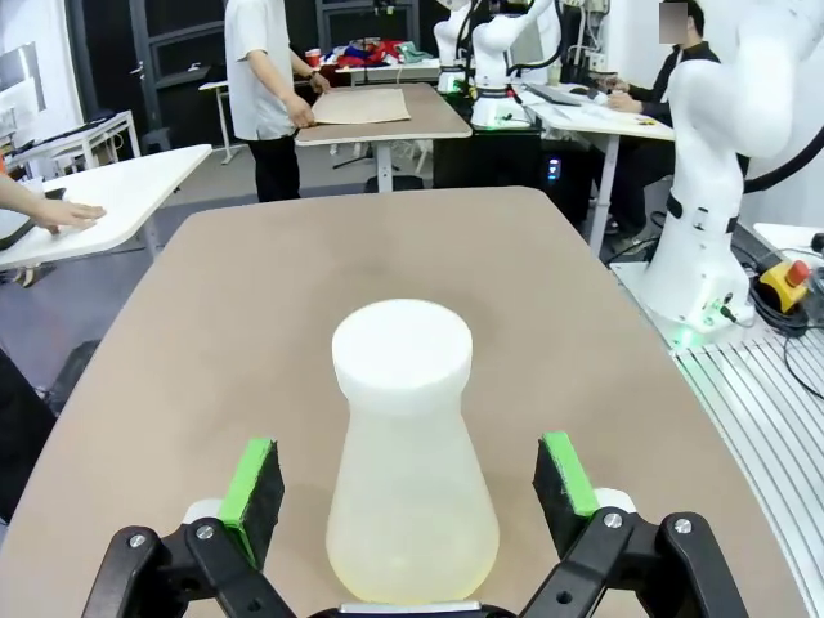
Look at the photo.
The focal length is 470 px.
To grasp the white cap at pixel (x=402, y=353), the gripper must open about 1.9 inches.
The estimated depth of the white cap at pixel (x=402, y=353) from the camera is 6.3 inches.
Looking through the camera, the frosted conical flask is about 7.0 inches away.
